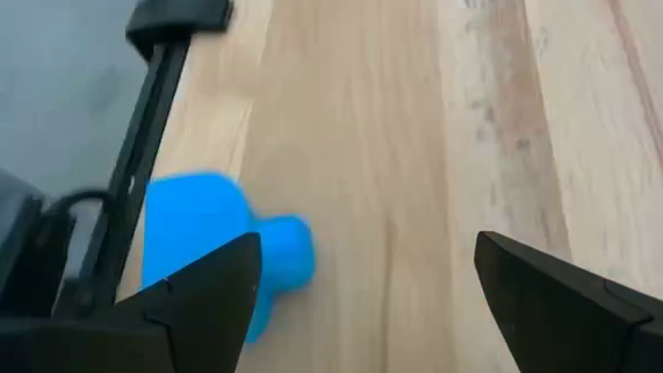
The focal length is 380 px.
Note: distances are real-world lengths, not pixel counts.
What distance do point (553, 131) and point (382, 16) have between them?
107mm

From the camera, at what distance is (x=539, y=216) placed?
15.5 centimetres

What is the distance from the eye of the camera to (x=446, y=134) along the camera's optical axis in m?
0.174

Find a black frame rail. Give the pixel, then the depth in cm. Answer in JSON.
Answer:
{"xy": [149, 122], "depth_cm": 19.3}

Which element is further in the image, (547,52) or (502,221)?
(547,52)

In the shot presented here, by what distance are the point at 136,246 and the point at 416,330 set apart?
4.89 inches

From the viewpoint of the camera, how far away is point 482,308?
0.143 metres

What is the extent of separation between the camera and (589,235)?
5.89 inches

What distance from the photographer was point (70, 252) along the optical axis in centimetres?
16.0

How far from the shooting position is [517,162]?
6.50 inches

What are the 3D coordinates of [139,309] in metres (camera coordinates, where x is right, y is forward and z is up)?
(-0.032, 0.062, -0.020)

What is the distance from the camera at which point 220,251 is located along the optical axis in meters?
0.089

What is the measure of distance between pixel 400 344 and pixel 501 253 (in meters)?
0.067

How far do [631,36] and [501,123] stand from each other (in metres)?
0.085

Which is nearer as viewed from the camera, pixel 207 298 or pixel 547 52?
pixel 207 298

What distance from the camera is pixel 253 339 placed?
0.471 ft

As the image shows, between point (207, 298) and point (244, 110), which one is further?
point (244, 110)

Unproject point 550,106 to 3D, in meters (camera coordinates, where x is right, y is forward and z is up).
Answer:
(0.102, 0.174, 0.037)
